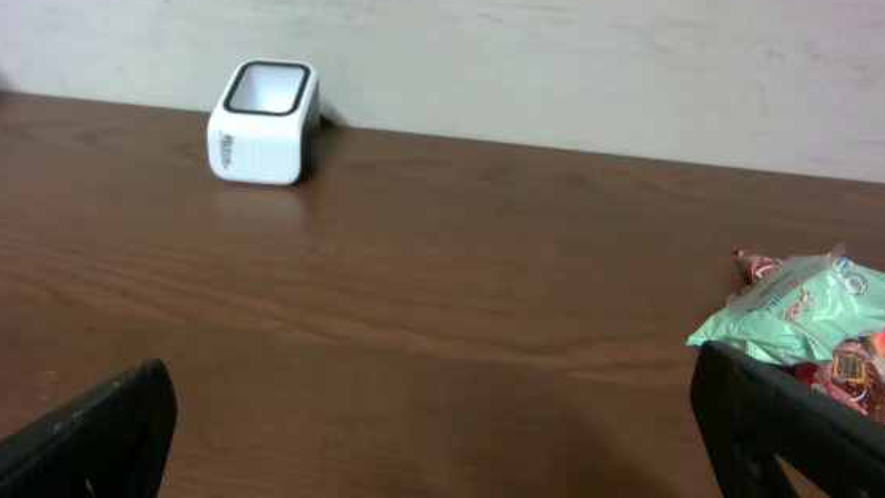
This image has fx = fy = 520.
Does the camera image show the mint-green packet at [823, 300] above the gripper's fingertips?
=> yes
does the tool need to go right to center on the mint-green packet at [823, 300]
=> yes
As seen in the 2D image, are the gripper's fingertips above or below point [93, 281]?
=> below
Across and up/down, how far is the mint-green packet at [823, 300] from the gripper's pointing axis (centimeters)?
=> right: 25.1, down: 11.3
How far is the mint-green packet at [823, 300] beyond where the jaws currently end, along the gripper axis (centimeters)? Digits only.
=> 19.8
